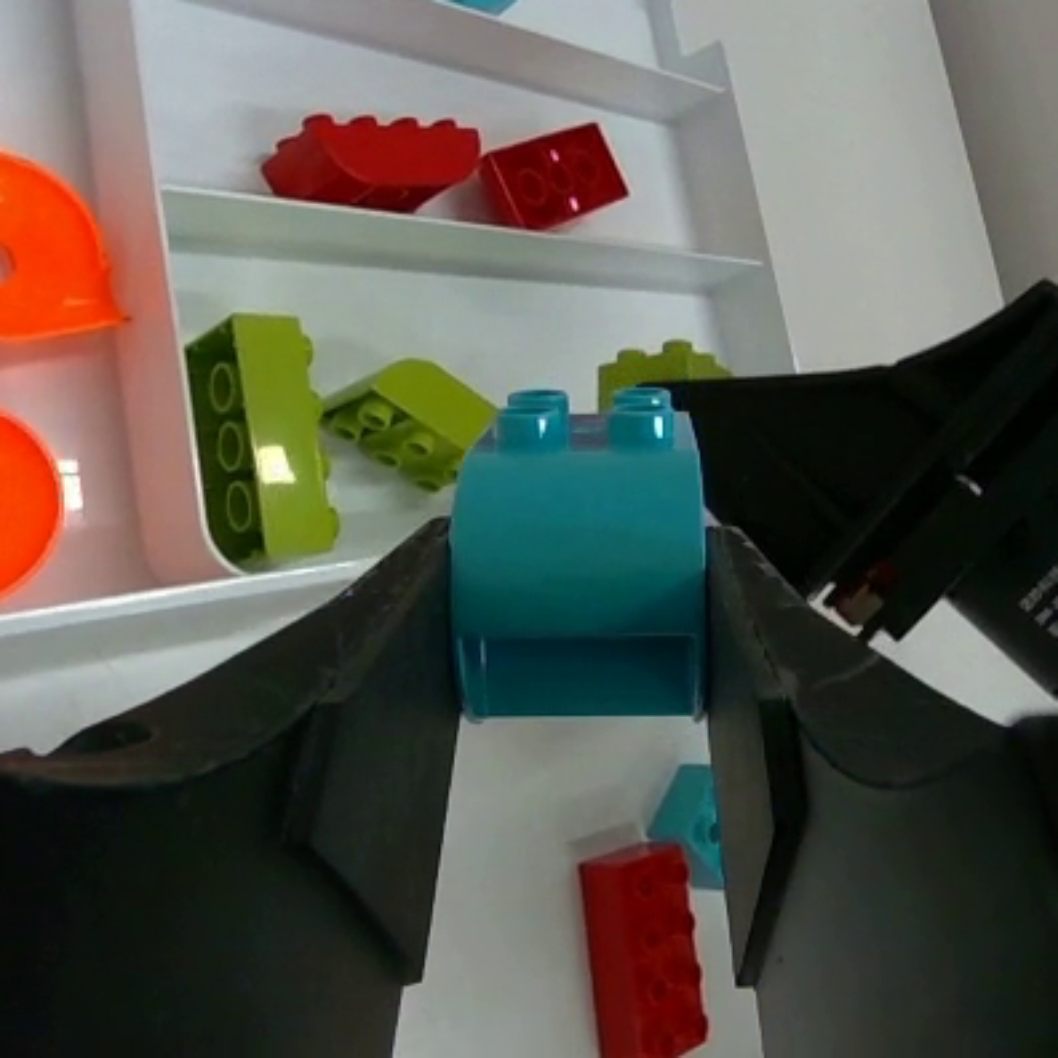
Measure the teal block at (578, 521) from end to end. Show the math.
True span ≈ 4.2 cm
Opposite edges: (578, 418), (578, 714)
Apparent span = 714 − 418 = 296 px
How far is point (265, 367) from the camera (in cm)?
26.7
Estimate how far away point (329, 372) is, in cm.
31.8
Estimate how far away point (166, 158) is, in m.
0.296
